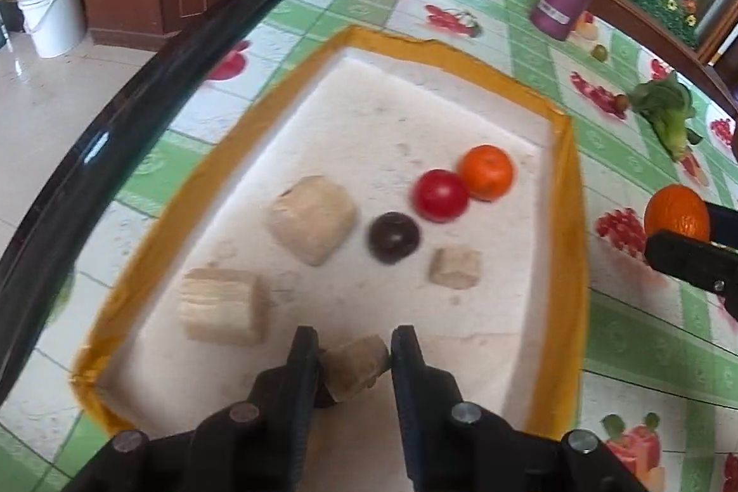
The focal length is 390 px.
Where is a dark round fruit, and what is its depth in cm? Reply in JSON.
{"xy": [395, 234], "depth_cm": 19.4}
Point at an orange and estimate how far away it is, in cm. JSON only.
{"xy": [486, 171], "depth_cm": 22.0}
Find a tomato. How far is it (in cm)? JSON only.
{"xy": [440, 197], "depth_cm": 20.8}
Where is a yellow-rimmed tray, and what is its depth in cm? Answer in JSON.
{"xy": [377, 108], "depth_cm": 26.3}
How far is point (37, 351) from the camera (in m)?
0.141
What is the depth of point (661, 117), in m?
0.363
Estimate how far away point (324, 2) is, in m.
0.332
